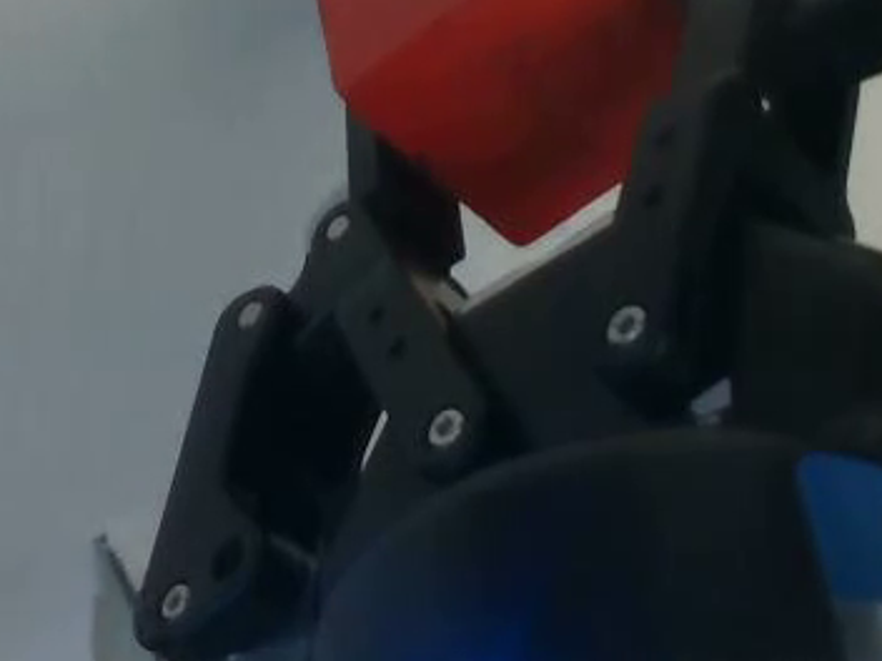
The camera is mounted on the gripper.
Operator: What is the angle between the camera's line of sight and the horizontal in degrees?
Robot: 48
